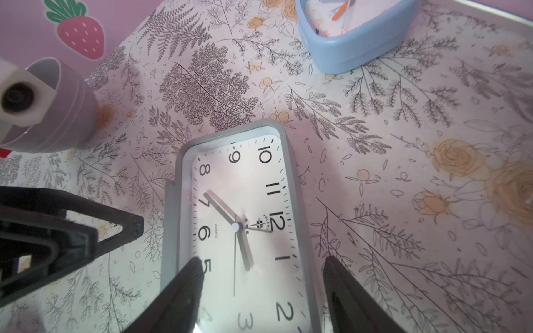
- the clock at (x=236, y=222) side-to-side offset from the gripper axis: left by 2.2 cm
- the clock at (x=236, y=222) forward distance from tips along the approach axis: 4.8 cm
